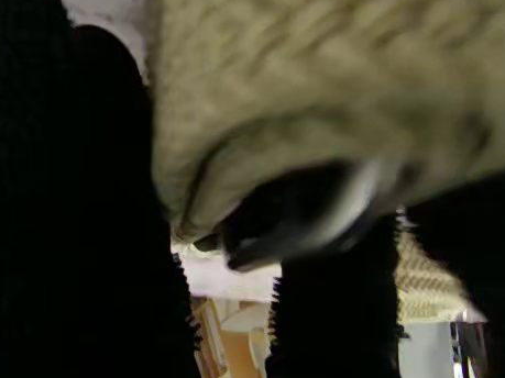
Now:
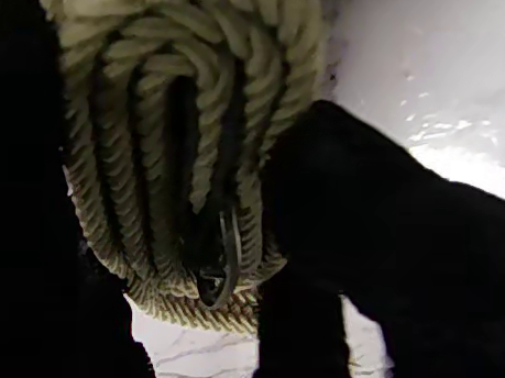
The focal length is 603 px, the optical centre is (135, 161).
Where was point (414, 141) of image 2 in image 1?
out of view
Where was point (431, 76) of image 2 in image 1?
out of view
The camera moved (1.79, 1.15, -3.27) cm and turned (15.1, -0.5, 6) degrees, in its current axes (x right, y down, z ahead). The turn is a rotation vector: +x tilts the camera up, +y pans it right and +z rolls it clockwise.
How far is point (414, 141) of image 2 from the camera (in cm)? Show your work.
In image 1: out of view, so can't triangulate
Estimated depth ~ 15.7 cm
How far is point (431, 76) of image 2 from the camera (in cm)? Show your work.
In image 1: out of view, so can't triangulate
Estimated depth ~ 13.4 cm
